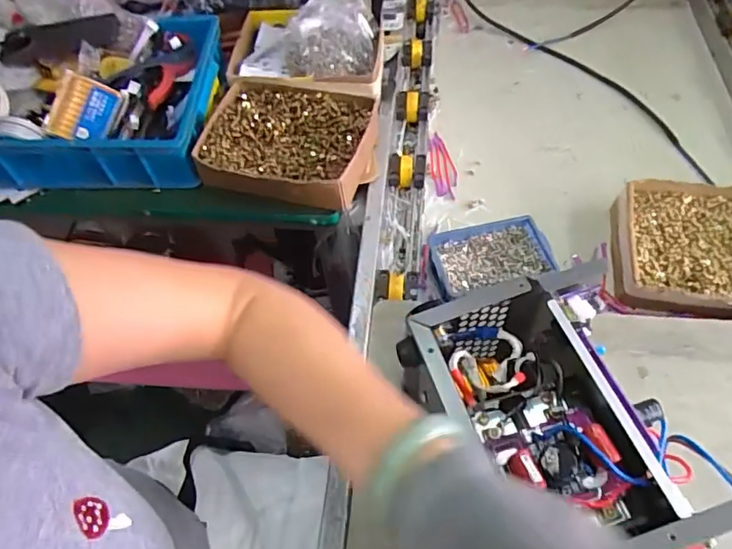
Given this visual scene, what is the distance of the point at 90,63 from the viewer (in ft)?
2.525

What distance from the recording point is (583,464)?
36.8cm

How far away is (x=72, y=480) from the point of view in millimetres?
247

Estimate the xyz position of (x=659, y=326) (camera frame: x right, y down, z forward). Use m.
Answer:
(0.315, 0.056, 0.561)

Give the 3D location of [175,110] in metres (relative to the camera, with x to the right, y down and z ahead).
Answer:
(-0.257, -0.221, 0.704)

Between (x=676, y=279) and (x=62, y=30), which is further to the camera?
(x=62, y=30)

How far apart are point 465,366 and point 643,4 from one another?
940 millimetres

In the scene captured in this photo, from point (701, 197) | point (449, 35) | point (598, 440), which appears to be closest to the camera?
point (598, 440)

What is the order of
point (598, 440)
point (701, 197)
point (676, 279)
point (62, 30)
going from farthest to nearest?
point (62, 30)
point (701, 197)
point (676, 279)
point (598, 440)

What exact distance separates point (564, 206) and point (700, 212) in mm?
173

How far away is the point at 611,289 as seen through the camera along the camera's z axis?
0.671 metres

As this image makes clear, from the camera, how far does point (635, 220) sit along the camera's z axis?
0.691 metres

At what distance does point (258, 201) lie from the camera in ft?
2.304

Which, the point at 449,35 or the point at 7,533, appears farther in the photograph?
the point at 449,35

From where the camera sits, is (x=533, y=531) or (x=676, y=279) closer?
(x=533, y=531)

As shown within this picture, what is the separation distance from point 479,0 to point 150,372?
103.0cm

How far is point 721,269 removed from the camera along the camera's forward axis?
25.60 inches

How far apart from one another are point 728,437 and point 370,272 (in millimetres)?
397

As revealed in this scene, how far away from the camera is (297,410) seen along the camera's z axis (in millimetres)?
341

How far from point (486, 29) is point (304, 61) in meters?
0.459

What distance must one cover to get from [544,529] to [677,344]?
0.403 metres

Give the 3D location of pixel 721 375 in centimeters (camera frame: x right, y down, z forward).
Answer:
(36.4, 10.4, 53.4)

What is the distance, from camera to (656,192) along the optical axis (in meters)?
0.722
